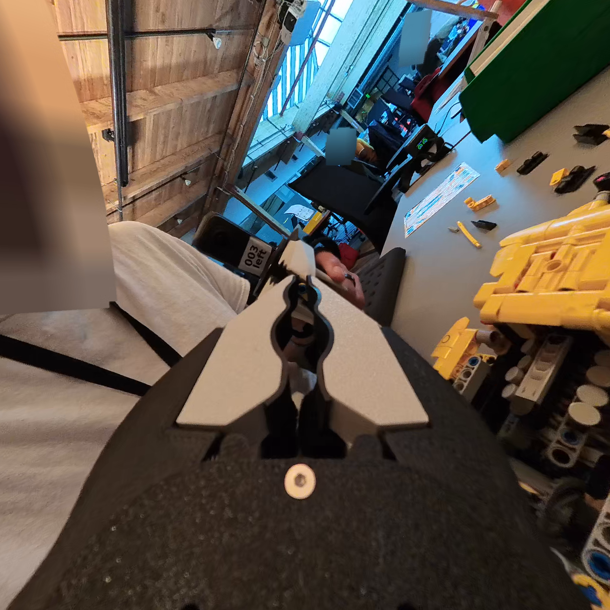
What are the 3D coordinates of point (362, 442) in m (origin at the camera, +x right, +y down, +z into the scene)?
(0.013, 0.032, 0.059)

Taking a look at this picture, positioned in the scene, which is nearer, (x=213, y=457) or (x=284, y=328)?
(x=213, y=457)

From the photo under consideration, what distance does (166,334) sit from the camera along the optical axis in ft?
1.023

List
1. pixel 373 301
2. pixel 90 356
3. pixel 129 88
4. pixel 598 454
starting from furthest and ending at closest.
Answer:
pixel 129 88
pixel 373 301
pixel 90 356
pixel 598 454

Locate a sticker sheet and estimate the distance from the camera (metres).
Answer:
(439,198), 0.457 metres

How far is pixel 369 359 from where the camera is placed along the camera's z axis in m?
0.082

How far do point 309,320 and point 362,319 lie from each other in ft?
0.336

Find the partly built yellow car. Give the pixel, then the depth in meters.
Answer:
(544,284), 0.106 meters

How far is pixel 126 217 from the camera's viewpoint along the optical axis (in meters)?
4.271

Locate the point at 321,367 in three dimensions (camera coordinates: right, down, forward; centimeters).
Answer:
(0.5, 1.9, 7.9)

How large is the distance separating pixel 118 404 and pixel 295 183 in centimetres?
110.2

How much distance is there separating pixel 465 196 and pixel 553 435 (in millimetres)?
369

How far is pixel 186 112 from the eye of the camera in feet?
13.188

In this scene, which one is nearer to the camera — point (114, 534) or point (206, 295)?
point (114, 534)

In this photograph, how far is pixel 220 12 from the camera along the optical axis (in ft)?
11.222

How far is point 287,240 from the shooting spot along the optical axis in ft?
0.861

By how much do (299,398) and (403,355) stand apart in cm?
27.9

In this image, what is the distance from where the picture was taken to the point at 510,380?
0.388 ft

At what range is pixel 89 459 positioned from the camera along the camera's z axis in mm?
221
